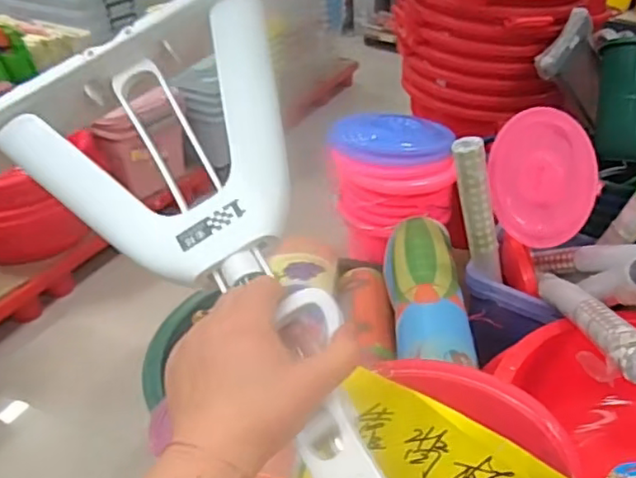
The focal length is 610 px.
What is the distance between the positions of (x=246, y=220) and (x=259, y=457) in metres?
0.186

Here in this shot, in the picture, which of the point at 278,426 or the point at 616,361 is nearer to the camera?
the point at 278,426

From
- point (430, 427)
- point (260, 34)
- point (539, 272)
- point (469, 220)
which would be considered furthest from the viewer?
point (539, 272)

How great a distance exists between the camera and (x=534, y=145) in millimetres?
1401

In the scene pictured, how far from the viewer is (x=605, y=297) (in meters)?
1.191

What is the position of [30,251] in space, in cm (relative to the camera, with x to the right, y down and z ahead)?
(-88.2, 5.6, 219.2)

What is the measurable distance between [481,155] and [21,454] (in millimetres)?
1651

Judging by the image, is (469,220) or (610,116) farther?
(610,116)

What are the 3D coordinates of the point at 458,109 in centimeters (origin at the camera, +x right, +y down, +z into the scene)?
(43.5, -39.0, 186.8)

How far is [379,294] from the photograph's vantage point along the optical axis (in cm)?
149.8

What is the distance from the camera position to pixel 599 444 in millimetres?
1269

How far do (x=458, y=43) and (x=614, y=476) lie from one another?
1228 mm

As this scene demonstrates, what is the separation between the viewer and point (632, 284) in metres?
1.118

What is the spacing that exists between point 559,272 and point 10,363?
5.471 feet

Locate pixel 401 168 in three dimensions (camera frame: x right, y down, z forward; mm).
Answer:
(245, -197, 1751)

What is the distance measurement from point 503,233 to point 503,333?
11.01 inches

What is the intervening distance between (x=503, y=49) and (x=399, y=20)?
0.353 m

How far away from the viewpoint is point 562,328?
122.5 cm

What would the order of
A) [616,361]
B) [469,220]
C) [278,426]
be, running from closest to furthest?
1. [278,426]
2. [616,361]
3. [469,220]

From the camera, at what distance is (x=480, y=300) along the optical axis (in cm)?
150.5

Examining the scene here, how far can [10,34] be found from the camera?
8.395 ft

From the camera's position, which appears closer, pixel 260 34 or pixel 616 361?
pixel 260 34

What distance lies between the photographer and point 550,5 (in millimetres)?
1633
